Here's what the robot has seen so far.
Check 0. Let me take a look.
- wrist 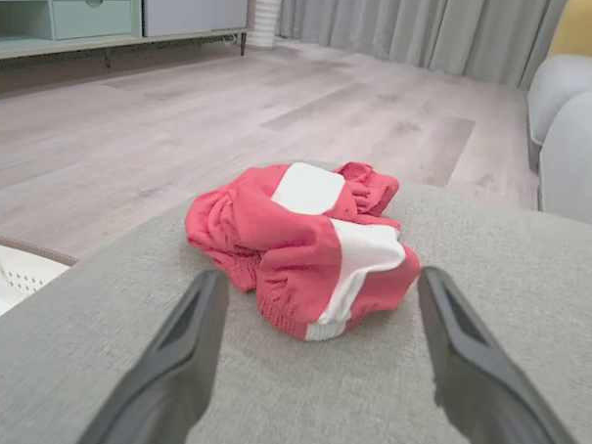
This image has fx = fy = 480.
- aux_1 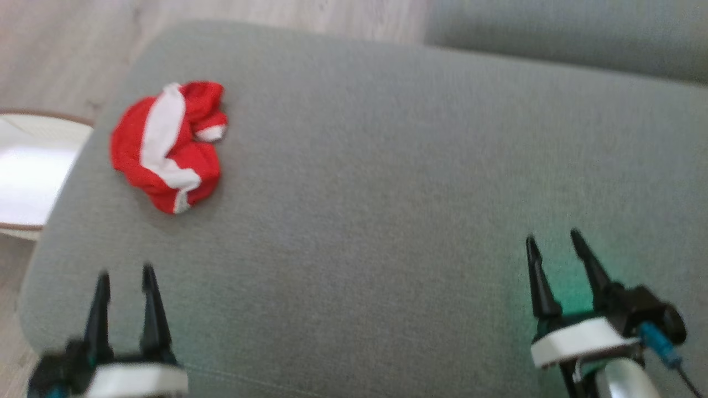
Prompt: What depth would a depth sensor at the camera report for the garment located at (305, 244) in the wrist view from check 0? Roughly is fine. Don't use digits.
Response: Twenty-four centimetres

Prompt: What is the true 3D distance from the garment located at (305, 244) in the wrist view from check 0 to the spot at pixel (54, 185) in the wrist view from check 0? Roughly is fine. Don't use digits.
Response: One hundred thirteen centimetres

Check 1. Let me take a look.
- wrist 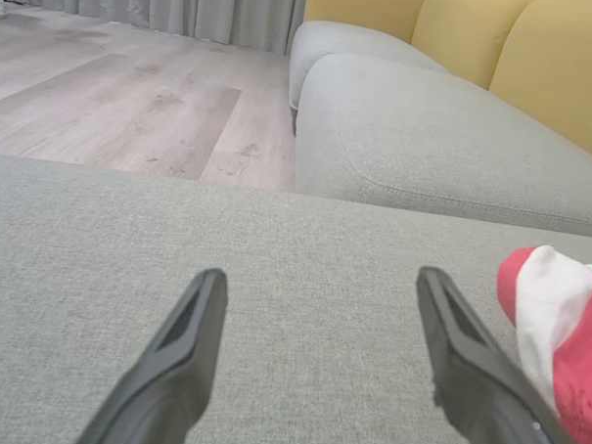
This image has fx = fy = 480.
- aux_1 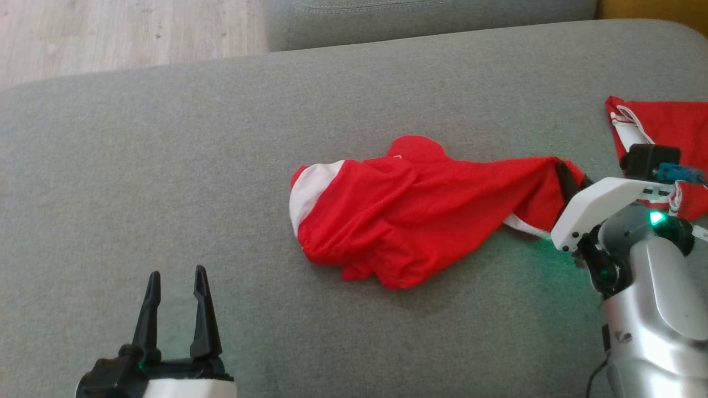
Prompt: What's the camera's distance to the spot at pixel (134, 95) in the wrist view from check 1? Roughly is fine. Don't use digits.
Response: One hundred ninety-three centimetres

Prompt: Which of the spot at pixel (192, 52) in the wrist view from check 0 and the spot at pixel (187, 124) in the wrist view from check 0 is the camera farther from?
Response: The spot at pixel (192, 52) in the wrist view from check 0

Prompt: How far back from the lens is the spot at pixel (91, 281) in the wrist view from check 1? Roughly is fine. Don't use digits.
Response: Twenty-seven centimetres

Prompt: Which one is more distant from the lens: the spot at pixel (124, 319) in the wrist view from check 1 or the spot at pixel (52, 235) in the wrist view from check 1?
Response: The spot at pixel (52, 235) in the wrist view from check 1

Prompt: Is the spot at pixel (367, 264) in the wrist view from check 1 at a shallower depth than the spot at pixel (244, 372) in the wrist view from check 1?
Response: No

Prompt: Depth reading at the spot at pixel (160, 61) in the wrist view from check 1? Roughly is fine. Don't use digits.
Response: Two hundred fifty-eight centimetres

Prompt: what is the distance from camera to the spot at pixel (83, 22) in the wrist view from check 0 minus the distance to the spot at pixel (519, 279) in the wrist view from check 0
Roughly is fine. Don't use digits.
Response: One hundred fifty-six centimetres

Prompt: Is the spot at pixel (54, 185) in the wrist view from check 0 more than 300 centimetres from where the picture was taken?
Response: No

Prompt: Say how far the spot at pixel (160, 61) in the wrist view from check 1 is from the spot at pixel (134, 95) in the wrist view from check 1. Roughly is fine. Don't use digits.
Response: Seventy-four centimetres

